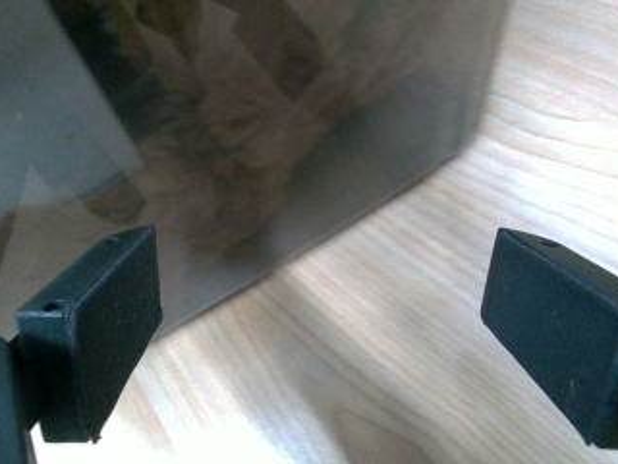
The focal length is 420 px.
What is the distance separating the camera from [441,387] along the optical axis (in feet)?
0.405

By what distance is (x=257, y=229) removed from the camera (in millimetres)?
135

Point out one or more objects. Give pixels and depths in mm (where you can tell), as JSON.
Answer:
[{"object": "box wall", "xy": [16, 116]}, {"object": "brown plush bear", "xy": [257, 107], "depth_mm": 103}]

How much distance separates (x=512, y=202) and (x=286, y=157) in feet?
0.263

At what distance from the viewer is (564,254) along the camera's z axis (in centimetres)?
8.3

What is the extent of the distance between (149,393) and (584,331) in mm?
132

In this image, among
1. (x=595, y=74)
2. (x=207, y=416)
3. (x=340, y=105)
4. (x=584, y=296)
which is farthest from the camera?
(x=595, y=74)

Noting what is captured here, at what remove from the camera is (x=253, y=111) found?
0.103 metres

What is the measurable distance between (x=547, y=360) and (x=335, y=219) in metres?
0.084

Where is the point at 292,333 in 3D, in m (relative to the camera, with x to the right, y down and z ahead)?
(-0.006, 0.035, 0.143)

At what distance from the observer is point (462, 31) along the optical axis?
0.122m

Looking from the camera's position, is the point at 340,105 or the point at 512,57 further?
the point at 512,57

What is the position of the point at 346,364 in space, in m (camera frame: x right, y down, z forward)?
(0.012, 0.042, 0.134)

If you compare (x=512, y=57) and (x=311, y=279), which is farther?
(x=512, y=57)

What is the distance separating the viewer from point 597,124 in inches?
5.98

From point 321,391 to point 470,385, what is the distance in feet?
0.142

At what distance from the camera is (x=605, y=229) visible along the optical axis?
133 millimetres

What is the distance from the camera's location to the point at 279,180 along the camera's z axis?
12.4 centimetres
